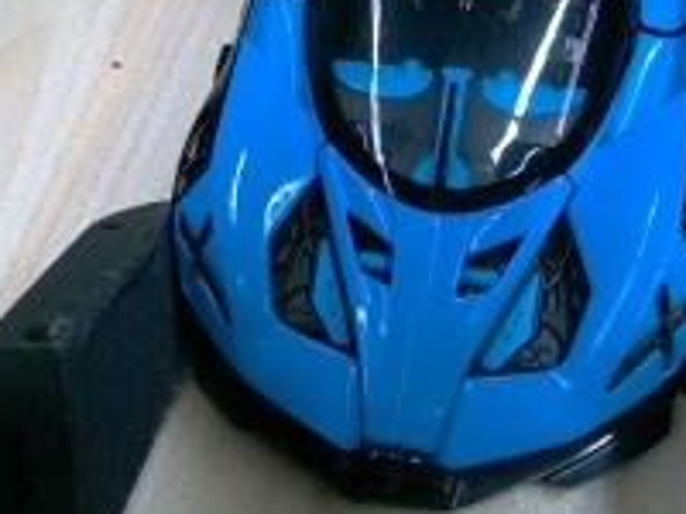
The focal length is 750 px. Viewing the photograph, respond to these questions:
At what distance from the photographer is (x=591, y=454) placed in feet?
0.30

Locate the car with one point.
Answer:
[454, 166]

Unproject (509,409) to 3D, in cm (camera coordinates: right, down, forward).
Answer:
(1.9, 1.8, 8.7)

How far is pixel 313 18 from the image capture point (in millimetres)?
87

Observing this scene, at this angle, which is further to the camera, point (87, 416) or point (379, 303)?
point (379, 303)

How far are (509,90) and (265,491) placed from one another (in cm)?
6.1

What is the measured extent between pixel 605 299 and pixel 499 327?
13mm

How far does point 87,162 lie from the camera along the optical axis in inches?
4.87

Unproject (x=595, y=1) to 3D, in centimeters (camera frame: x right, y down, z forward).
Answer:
(3.0, -3.0, 8.5)

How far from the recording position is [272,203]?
9.0cm

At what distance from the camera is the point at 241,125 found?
8.5 cm

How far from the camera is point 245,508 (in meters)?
0.10

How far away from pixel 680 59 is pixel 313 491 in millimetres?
72

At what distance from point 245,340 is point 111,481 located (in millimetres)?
22

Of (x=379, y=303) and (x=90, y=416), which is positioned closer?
(x=90, y=416)

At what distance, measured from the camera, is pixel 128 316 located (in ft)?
0.25

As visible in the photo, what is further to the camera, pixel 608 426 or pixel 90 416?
pixel 608 426

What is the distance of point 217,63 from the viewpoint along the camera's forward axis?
12.7cm
